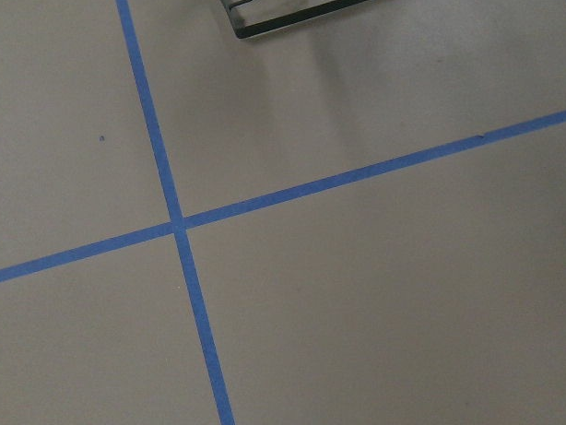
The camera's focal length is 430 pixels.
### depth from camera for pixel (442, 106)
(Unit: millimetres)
377 millimetres.

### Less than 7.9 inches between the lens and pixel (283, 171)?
no

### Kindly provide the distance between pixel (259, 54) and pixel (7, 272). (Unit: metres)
About 0.280 metres.

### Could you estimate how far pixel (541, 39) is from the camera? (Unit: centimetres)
Looks like 39.2 centimetres.

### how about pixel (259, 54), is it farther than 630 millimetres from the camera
no

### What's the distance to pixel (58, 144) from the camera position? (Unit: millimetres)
Close to 366 millimetres.

